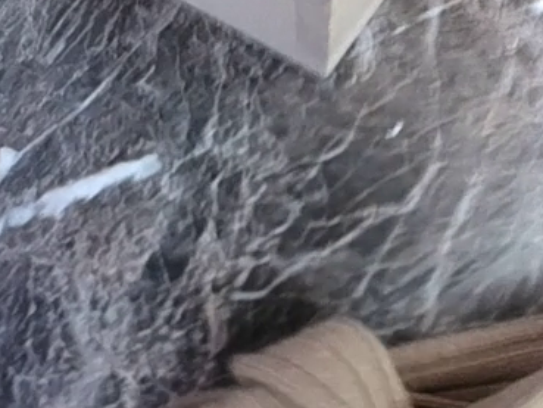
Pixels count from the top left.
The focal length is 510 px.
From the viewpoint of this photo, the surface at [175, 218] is 4.3 in away.
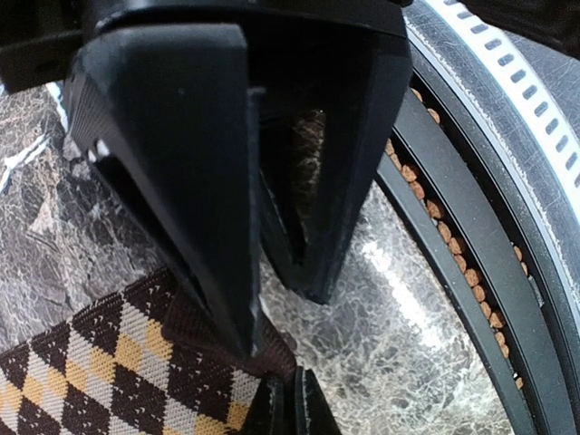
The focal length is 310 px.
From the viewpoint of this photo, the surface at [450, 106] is 4.7 in away.
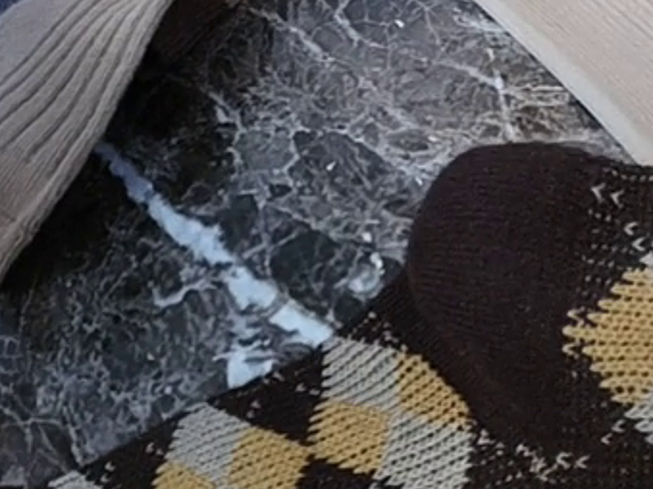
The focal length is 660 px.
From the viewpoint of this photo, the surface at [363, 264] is 4.9 in away.
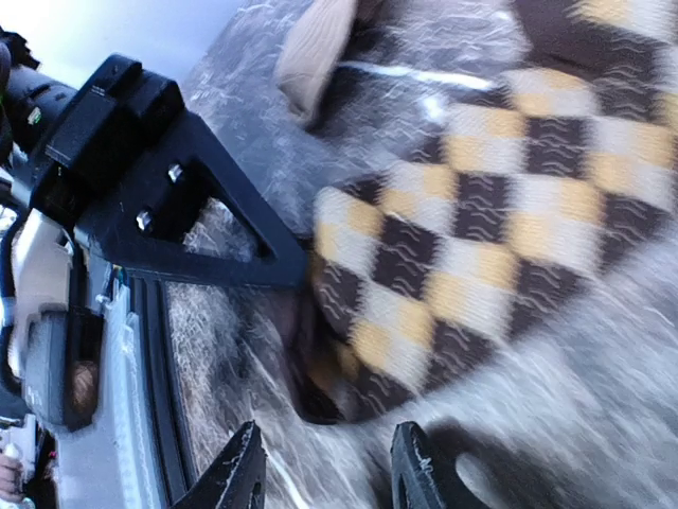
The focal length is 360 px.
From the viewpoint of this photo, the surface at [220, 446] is 6.1 in away.
